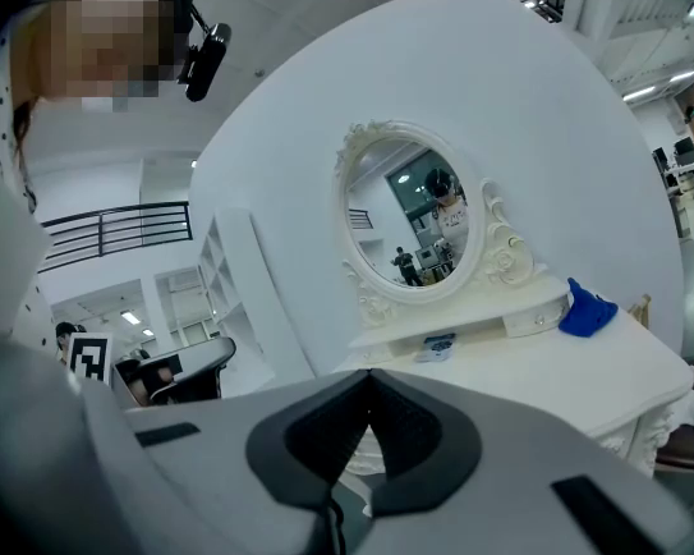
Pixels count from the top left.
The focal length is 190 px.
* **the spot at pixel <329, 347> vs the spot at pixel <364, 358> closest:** spot at pixel <364, 358>
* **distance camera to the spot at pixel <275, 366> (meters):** 1.131
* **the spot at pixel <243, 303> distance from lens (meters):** 1.138
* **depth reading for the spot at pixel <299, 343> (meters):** 1.294
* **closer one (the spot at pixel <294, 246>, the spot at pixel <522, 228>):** spot at pixel <522, 228>
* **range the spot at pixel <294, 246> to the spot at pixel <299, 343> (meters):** 0.664
